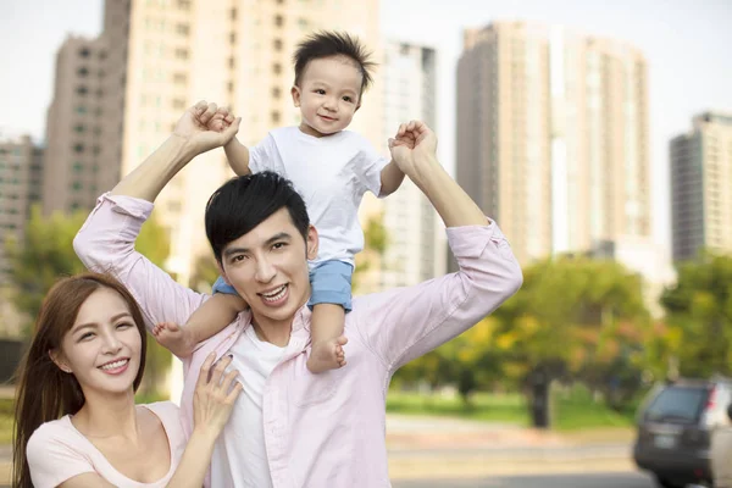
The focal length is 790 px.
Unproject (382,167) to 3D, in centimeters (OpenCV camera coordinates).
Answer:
(5, -22, 224)

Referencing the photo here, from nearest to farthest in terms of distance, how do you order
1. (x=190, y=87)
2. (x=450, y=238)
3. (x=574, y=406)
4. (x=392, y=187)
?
(x=450, y=238)
(x=392, y=187)
(x=574, y=406)
(x=190, y=87)

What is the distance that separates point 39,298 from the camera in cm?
2088

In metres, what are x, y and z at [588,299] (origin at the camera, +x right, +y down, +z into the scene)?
(7.56, 1.88, 26.86)

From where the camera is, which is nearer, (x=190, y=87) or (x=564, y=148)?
(x=190, y=87)

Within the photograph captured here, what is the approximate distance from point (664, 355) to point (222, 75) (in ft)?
100

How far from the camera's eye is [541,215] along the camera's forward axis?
7406 cm

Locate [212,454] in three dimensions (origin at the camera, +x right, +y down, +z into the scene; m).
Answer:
(-0.37, 0.51, 1.91)

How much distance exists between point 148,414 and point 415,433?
19173 mm

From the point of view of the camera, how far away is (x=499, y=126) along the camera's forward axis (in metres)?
74.7

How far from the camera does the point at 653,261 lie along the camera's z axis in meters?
60.2

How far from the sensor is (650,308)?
32.5 metres

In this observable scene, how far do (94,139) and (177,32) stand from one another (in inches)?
676

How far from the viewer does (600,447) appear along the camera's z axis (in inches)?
723

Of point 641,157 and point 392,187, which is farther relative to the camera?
point 641,157

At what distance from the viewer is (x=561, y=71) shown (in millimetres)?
68688

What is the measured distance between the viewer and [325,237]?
2143 mm

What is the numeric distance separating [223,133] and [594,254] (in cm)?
6267

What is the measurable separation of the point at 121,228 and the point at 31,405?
0.54 metres

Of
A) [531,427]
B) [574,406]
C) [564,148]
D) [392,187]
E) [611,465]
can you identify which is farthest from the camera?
[564,148]

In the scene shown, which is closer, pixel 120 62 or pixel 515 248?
pixel 120 62

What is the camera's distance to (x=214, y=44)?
44.8 metres

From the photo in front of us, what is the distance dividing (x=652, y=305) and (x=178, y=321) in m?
34.5
